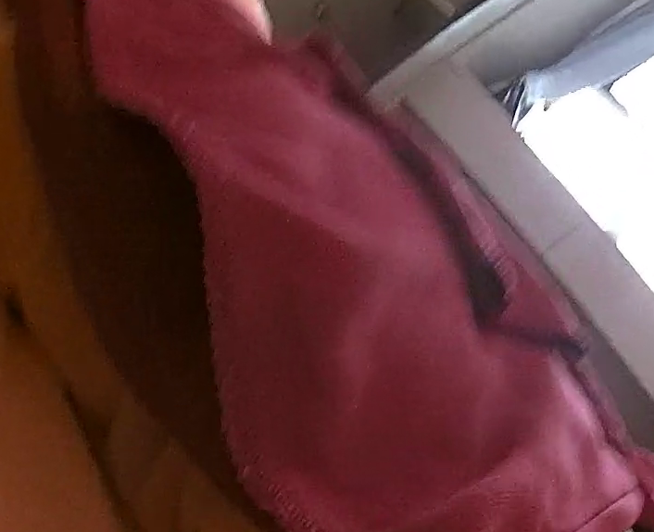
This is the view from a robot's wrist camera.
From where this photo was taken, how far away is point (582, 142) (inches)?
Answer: 105.2 in
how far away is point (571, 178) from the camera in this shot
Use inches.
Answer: 104.6 in
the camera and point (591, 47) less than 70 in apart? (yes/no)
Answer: No
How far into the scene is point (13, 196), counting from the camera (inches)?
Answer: 7.5 in
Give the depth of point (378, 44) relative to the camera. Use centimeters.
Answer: 271.6 cm
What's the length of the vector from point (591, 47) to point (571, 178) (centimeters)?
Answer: 55.5 cm
